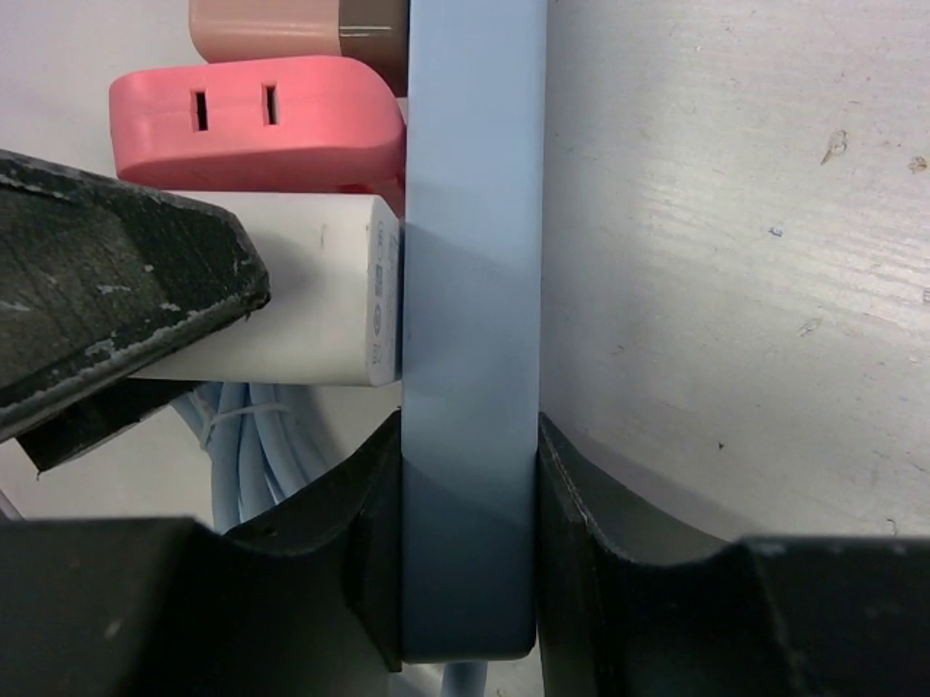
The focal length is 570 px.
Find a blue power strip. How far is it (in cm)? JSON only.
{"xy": [472, 291], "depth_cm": 10.9}
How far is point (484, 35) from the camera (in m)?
0.108
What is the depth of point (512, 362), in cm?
11.0
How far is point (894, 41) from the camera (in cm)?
11.3
